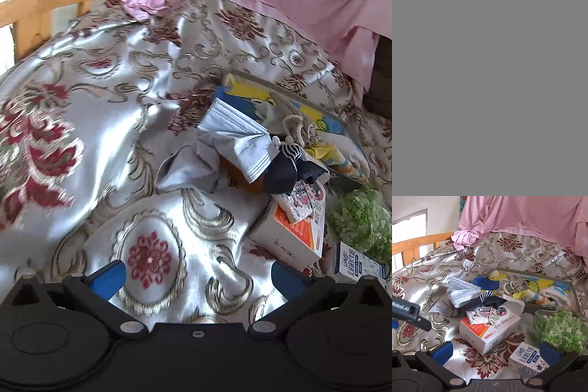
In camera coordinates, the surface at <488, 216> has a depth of 1031 mm.
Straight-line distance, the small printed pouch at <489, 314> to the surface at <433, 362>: 224 mm.
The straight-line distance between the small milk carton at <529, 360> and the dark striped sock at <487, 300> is 161 mm.
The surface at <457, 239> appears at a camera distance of 860 mm.
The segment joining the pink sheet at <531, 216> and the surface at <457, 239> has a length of 613 mm.
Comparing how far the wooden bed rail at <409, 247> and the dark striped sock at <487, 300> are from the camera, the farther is the wooden bed rail.
